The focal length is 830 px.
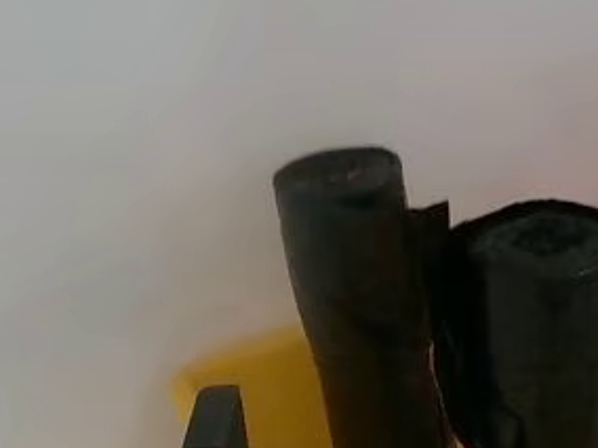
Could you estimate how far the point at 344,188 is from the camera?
289 millimetres

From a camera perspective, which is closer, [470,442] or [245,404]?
[470,442]

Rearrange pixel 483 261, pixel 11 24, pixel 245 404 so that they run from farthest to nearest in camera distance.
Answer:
pixel 245 404, pixel 11 24, pixel 483 261

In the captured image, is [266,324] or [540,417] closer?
[540,417]

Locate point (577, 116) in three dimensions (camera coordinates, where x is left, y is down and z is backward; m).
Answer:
(-0.143, -0.055, -0.420)

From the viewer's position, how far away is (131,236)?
0.34 m

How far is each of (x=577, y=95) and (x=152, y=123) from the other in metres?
0.22

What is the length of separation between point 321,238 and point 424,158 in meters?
0.12

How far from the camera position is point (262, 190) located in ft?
1.17

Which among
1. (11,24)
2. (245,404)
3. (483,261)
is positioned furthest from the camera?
(245,404)

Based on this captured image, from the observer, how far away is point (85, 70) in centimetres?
31.3

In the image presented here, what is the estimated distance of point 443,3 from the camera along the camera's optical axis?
1.211 ft

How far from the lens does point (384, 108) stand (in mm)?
369

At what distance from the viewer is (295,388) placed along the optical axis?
381mm

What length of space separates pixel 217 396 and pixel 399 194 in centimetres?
13.9

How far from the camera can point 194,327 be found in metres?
0.37

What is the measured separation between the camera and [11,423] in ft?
1.16

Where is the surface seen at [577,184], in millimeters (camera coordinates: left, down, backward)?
(-148, -22, -433)

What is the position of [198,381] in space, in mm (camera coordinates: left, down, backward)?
(44, 70, -370)

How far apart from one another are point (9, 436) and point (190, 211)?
0.12m

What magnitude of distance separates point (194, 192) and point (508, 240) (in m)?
0.15

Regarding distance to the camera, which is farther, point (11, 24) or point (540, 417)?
point (11, 24)

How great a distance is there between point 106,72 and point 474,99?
16.7cm
